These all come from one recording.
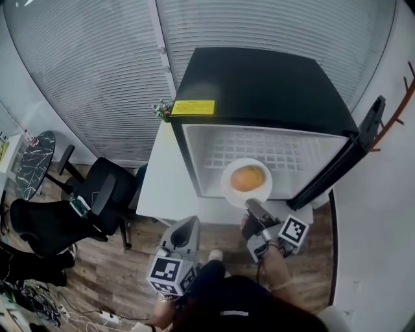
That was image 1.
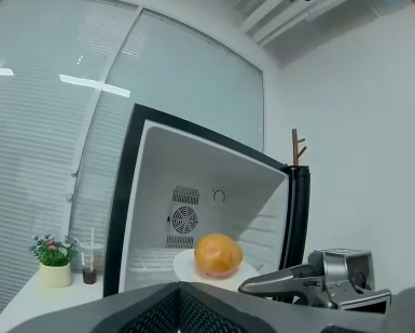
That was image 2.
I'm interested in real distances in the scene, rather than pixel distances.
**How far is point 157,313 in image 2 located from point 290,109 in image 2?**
I'd say 157.9 centimetres.

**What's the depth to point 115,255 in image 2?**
Depth: 17.0 centimetres.

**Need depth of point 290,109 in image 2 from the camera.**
Approximately 134.4 centimetres.

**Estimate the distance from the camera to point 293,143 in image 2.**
Somewhere near 103.7 centimetres.

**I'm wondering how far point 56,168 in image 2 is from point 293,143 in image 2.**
About 128.0 centimetres.

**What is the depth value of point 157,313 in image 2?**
Close to 6.1 centimetres.

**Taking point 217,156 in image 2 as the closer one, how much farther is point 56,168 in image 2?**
Point 56,168 in image 2 is farther by 15.2 centimetres.

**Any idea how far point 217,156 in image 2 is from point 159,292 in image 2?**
~28.0 centimetres

